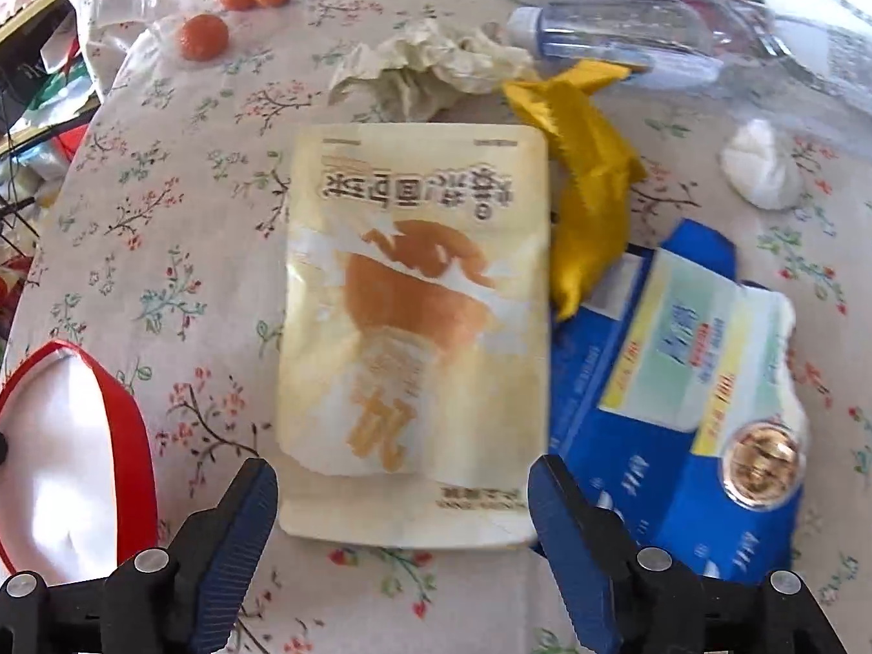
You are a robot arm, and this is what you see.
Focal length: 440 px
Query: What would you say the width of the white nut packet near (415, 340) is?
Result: It measures about 3.8 inches.
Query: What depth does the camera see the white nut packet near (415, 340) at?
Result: It's 6.1 inches away.
